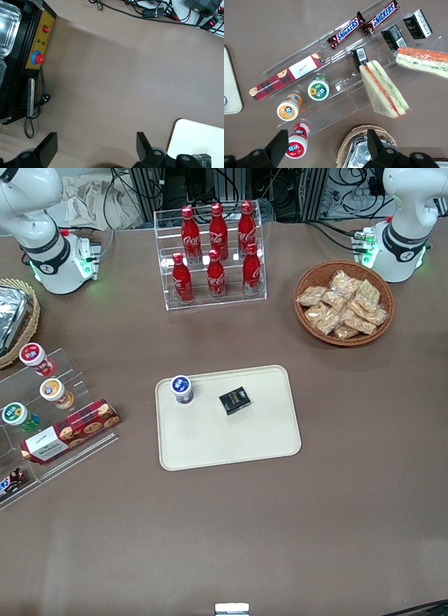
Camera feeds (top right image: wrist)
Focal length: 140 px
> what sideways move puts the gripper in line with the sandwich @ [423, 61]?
right by 21 cm
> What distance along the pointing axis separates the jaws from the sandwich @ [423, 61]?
about 17 cm
